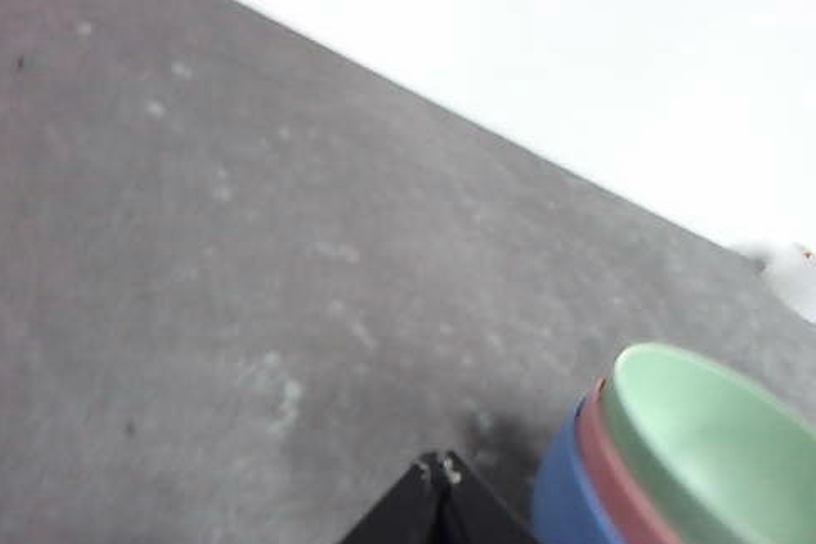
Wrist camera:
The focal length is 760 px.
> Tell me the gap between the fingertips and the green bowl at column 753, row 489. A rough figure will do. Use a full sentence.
From the fingertips, the distance to the green bowl at column 753, row 489 comes to 32 cm.
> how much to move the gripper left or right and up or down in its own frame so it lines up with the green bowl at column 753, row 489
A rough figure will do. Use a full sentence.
The sideways and vertical offset from the gripper's axis to the green bowl at column 753, row 489 is 16 cm to the right and 15 cm down.
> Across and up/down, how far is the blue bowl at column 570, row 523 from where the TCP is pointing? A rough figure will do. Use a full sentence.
The horizontal and vertical correction to target the blue bowl at column 570, row 523 is 5 cm to the right and 12 cm down.
